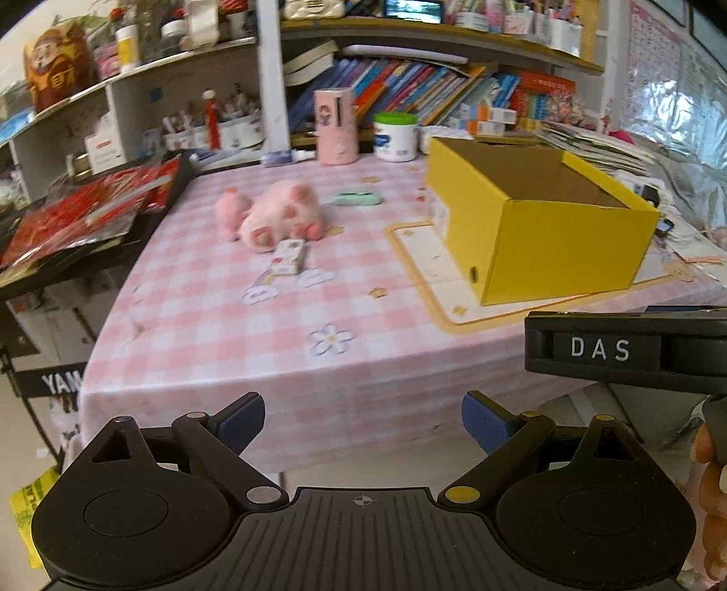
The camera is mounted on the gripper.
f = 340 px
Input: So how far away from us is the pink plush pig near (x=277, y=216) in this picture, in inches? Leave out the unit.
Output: 15.3
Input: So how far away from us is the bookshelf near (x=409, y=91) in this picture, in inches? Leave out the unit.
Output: 28.6
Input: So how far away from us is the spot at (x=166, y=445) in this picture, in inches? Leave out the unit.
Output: 3.2
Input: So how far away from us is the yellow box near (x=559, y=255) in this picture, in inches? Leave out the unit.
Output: 11.9
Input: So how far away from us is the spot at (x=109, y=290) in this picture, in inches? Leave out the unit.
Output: 34.9
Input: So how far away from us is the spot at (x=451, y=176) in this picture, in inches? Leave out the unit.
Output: 14.4
